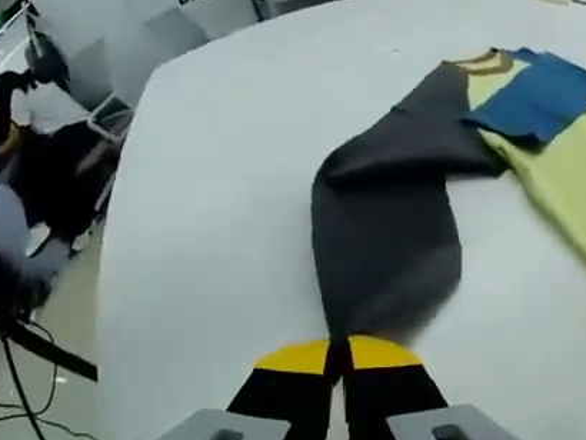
Input: From the camera, how far is the spot at pixel (332, 280), in centimetres? Just the number.
Output: 17.0
Input: how much behind the spot at pixel (226, 386) is the spot at pixel (269, 83)
I need it in centimetres. Just the number.
Output: 29.3
Input: Out of the spot at pixel (315, 355) and the spot at pixel (129, 160), which one is the farther away?
Output: spot at pixel (129, 160)
Input: I'd like the distance from the camera to the spot at pixel (265, 286). I need it in centimetres. Just the number.
Output: 18.6
